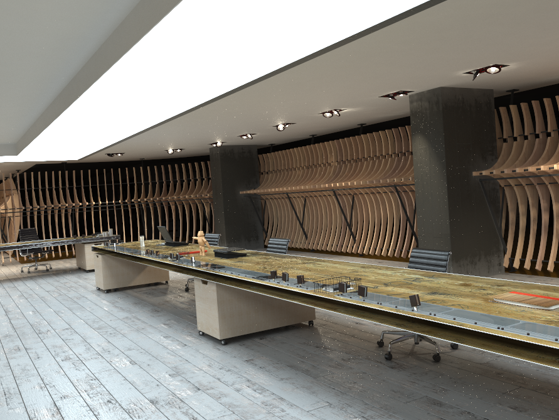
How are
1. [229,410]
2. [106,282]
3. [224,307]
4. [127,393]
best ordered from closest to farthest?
1. [229,410]
2. [127,393]
3. [224,307]
4. [106,282]

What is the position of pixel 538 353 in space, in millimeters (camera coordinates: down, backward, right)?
(626, -2444, 1128)

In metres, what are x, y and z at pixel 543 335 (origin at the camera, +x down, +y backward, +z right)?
(0.54, -2.42, 1.13)

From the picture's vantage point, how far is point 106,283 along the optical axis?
29.9 feet

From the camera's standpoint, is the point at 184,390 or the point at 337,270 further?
the point at 337,270

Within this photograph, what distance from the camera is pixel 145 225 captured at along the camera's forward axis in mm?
16597

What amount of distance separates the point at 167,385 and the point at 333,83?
4.28 metres

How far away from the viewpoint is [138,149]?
45.2ft

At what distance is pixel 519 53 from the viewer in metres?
6.09

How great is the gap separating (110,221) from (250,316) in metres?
21.7

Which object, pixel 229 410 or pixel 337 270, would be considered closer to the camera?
pixel 229 410

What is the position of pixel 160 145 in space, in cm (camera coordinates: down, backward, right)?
(-154, -1322, -284)

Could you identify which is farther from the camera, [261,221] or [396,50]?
[261,221]

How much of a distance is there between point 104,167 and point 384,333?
61.0ft

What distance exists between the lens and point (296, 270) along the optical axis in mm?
4903

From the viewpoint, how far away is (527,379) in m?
3.99

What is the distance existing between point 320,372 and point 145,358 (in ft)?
5.68

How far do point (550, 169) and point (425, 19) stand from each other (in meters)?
3.70

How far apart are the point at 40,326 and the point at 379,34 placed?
5256mm

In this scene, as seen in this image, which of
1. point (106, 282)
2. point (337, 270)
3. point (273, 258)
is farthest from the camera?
point (106, 282)

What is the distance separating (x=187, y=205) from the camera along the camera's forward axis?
16523 millimetres

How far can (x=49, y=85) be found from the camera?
591 cm

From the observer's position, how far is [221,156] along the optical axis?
1436cm
